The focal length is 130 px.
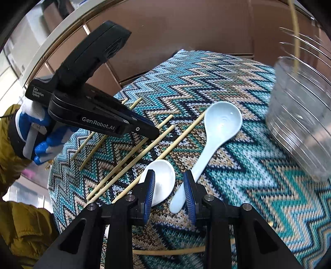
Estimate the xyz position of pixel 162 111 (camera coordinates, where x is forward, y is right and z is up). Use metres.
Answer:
(0.213, -0.010, 0.051)

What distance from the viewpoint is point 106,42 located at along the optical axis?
2.93 inches

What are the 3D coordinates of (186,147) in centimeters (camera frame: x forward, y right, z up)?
(16.2, 2.3, -0.9)

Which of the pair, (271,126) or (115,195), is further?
(115,195)

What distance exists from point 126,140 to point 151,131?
5.5 centimetres

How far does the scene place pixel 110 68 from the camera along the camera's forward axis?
39.4 cm

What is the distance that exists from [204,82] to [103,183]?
0.252 meters

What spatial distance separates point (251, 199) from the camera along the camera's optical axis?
0.338 ft

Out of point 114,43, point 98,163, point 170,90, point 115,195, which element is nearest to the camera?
point 114,43

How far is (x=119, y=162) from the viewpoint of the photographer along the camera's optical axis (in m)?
0.181

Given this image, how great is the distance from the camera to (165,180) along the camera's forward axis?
0.133m

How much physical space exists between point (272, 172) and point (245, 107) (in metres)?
0.105

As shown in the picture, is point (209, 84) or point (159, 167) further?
point (209, 84)

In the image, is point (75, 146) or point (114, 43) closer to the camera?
point (114, 43)

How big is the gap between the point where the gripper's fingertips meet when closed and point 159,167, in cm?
1.8

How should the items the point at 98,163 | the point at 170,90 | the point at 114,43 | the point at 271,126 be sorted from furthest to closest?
the point at 170,90
the point at 98,163
the point at 271,126
the point at 114,43

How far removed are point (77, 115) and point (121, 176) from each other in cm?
10.8

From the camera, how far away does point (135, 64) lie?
40.0cm

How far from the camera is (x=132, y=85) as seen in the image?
31.0cm

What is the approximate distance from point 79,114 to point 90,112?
1.0cm

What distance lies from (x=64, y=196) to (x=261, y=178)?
323mm

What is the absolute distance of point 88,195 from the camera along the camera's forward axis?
0.522ft

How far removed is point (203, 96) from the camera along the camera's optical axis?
0.205 meters

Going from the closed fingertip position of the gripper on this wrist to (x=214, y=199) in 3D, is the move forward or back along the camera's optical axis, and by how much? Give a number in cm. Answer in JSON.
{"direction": "back", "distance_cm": 5.5}

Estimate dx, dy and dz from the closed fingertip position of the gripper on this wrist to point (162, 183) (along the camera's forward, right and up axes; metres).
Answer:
(0.004, -0.008, -0.010)

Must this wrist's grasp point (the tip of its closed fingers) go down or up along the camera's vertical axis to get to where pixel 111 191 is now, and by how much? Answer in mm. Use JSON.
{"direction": "down", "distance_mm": 35}

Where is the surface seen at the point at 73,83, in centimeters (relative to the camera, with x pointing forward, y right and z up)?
(8.2, -8.5, 5.1)
